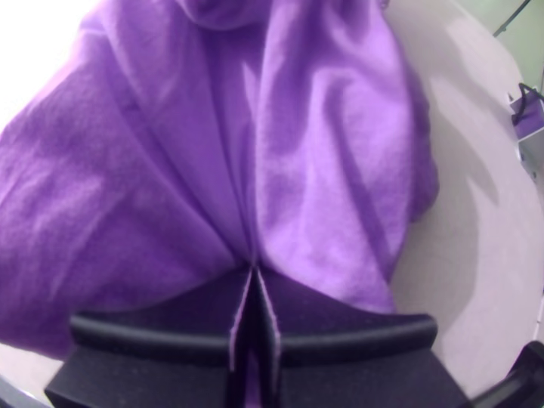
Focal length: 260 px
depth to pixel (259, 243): 10.0 cm.
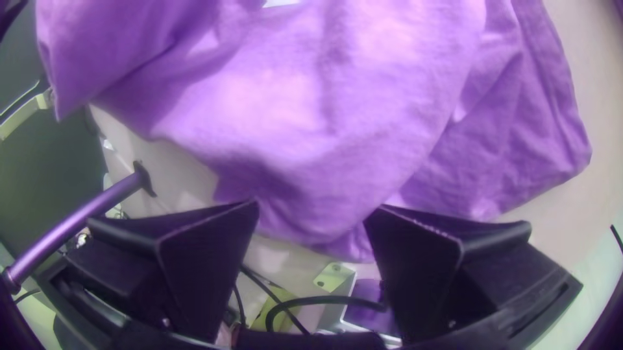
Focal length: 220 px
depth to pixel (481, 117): 9.0 cm.
